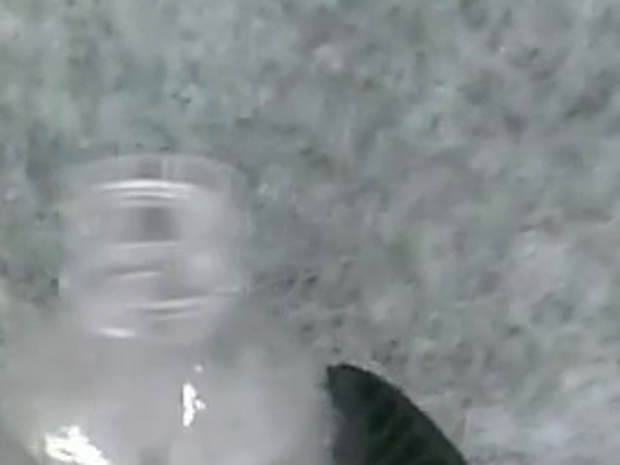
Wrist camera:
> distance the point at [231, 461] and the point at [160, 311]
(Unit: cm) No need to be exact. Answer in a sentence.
The distance from the point at [231, 461] to the point at [160, 311] is 2 cm.
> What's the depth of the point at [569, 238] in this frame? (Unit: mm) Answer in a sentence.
The distance from the camera to the point at [569, 238] is 140 mm.
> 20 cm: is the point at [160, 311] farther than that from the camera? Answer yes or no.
No
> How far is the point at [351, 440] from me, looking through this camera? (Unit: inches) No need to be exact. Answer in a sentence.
From where the picture was taken, the point at [351, 440] is about 5 in away.
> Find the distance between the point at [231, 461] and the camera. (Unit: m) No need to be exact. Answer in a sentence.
From the viewpoint of this photo, the point at [231, 461] is 0.13 m away.
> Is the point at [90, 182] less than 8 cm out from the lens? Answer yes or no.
No
